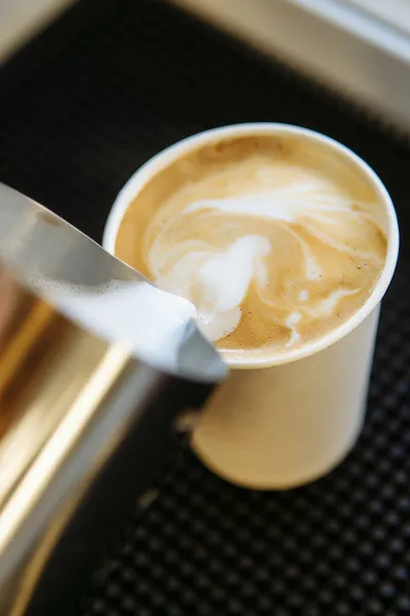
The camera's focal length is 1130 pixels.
The paper cup rim is roughly 7.3 centimetres across.
Along its longest axis, the white paper cup measures 10.3 centimetres.
